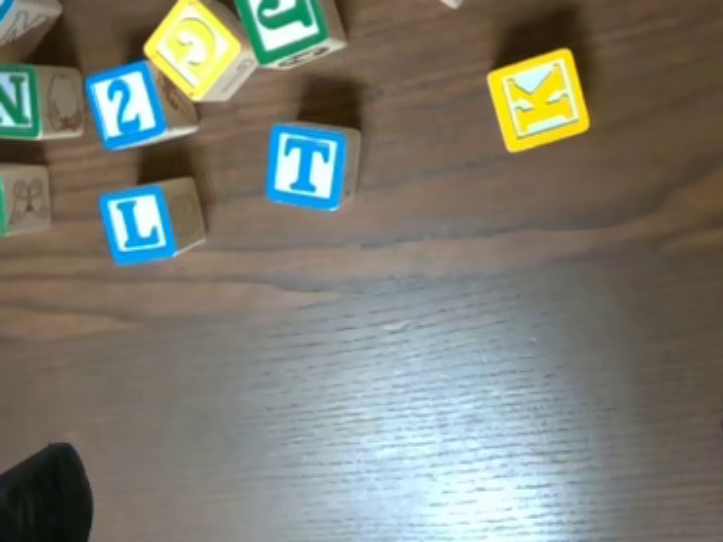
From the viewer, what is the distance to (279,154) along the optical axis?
24.7 cm

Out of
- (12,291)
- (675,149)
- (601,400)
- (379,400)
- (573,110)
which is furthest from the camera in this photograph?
(12,291)

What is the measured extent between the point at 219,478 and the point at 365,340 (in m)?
0.111

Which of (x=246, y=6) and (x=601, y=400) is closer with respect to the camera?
(x=246, y=6)

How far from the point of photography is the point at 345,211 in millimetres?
280

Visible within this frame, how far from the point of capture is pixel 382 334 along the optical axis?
0.957 ft

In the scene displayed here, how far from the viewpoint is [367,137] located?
0.270m

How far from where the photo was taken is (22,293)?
325mm

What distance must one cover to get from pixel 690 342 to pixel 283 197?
0.181 meters

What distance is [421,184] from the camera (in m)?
0.270

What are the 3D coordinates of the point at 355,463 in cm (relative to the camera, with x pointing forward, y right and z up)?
(31.2, -0.2, -9.3)

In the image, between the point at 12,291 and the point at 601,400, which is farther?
the point at 12,291

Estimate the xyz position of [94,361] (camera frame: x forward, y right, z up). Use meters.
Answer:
(0.327, -0.135, -0.046)

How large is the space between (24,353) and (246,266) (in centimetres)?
13.5

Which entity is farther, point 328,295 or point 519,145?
point 328,295

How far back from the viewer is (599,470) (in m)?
0.287

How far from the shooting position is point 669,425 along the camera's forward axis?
0.903 feet

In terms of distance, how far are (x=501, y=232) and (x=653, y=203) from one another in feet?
0.205

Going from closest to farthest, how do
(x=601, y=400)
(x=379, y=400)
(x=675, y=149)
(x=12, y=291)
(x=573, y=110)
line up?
(x=573, y=110) < (x=675, y=149) < (x=601, y=400) < (x=379, y=400) < (x=12, y=291)

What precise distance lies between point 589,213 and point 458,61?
0.083 meters

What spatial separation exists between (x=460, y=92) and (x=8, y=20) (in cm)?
18.8

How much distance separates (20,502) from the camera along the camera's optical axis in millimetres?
83

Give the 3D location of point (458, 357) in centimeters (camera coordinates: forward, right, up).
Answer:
(28.7, 4.4, -3.9)
